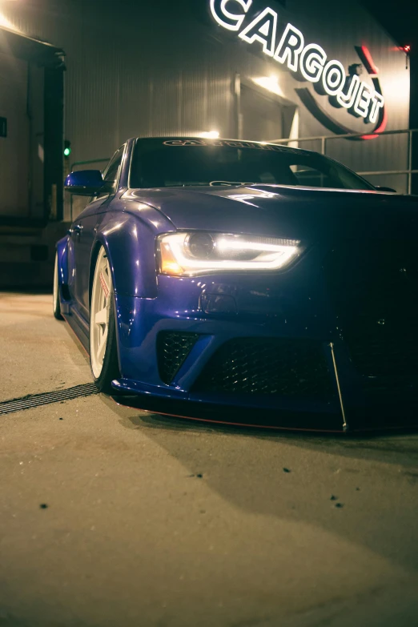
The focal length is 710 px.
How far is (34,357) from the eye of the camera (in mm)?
4336

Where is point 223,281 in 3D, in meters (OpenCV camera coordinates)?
(0.05, -0.12, 2.65)

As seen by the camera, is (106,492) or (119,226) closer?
(106,492)

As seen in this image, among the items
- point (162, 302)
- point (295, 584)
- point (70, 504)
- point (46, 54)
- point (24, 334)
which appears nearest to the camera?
point (295, 584)

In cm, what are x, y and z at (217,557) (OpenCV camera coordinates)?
(2, 58, 169)

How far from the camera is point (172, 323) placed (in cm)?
268

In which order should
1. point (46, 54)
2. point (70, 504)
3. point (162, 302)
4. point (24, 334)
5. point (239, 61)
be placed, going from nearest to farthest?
point (70, 504), point (162, 302), point (24, 334), point (46, 54), point (239, 61)

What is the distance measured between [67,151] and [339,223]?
30.8 ft

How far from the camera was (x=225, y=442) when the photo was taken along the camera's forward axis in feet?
8.67

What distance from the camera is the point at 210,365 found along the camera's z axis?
2648mm

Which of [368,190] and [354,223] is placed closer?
[354,223]

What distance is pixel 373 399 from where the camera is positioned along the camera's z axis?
262 cm

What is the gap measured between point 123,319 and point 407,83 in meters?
27.0

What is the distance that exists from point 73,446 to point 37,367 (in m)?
1.53

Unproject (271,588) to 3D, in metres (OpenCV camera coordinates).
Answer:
(0.13, 0.60, 1.55)

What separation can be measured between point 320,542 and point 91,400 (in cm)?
173

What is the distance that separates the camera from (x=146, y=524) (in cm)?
189

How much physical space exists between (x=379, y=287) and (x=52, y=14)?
33.0 ft

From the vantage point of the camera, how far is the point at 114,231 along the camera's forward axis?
10.4 ft

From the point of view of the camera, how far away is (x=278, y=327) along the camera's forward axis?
2590 millimetres

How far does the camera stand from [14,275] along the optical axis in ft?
35.6

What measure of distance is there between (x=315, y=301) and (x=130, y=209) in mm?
1011

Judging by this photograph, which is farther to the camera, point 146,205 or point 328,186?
point 328,186
